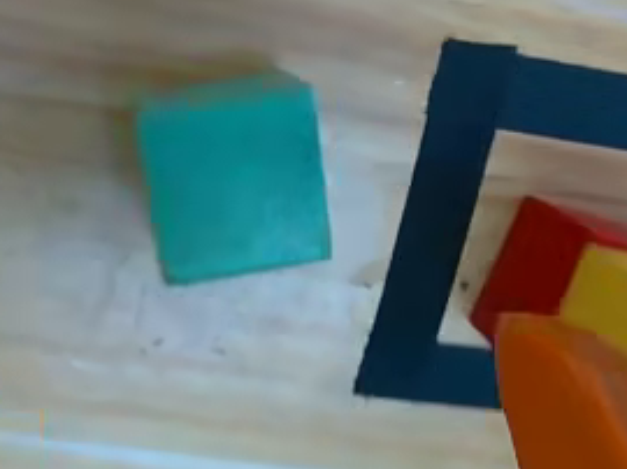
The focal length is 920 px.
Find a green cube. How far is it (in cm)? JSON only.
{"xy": [235, 179], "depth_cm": 20.3}
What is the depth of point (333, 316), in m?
0.26
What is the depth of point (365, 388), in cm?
26.9
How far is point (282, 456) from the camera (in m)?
0.27
